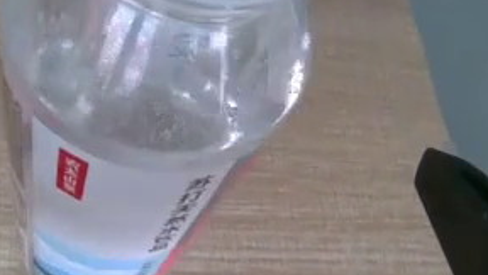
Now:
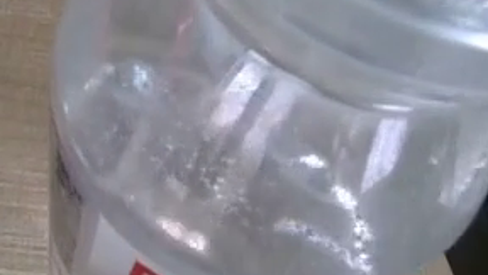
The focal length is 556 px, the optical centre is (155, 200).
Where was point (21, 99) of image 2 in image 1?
out of view
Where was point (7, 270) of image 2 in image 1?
out of view
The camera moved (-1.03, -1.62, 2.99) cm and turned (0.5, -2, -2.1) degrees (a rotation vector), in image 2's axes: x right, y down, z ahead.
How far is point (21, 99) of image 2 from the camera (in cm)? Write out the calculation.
In image 1: out of view, so can't triangulate
Depth ≈ 24.3 cm
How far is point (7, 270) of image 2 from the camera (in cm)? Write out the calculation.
In image 1: out of view, so can't triangulate
Depth ≈ 21.3 cm
